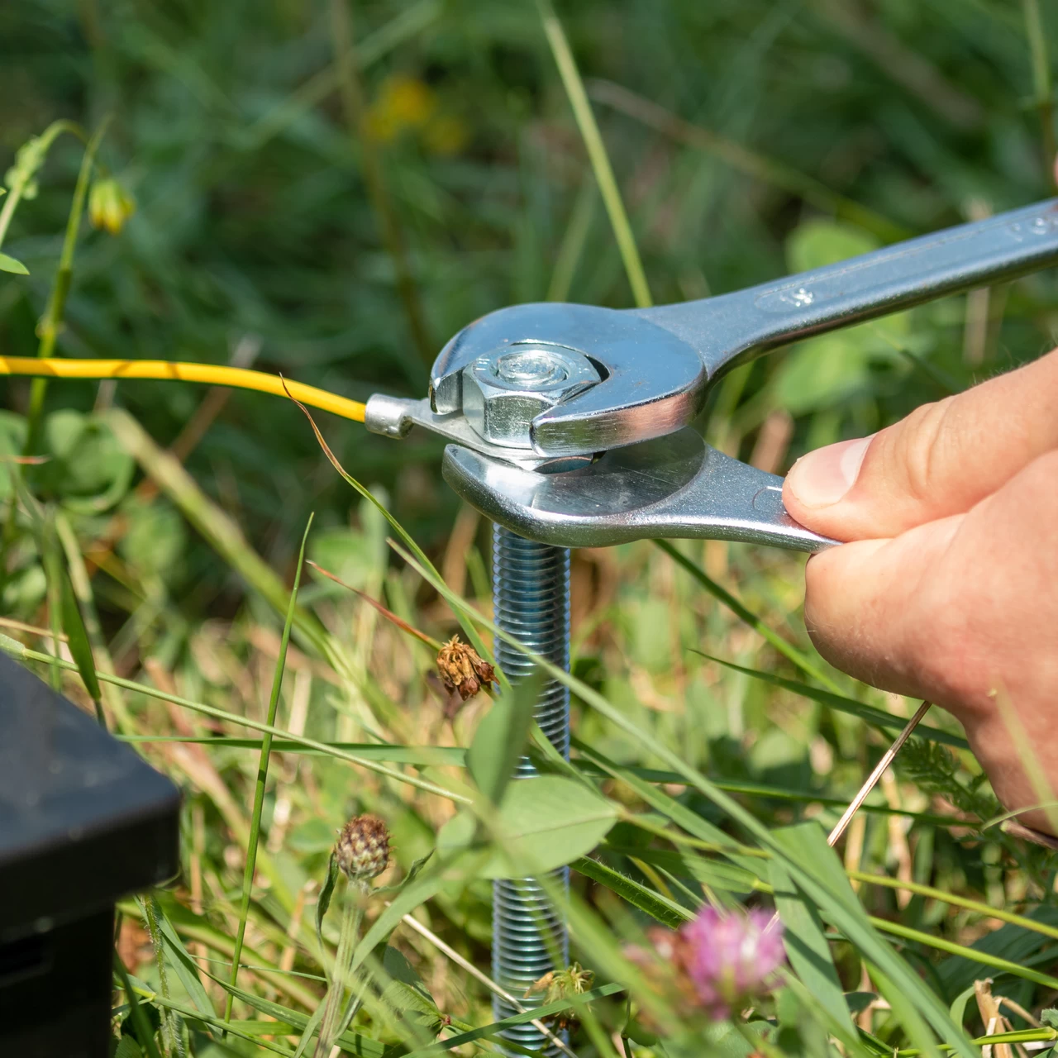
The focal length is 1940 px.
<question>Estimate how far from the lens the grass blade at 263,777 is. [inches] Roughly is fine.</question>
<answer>12</answer>
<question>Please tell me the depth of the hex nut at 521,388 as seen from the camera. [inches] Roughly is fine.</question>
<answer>12</answer>
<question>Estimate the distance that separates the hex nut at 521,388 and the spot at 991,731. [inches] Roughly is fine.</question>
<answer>3</answer>
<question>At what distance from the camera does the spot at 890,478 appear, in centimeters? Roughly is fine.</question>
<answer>28</answer>
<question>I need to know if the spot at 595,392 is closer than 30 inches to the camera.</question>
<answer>yes</answer>
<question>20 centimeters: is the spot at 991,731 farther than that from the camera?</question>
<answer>yes</answer>
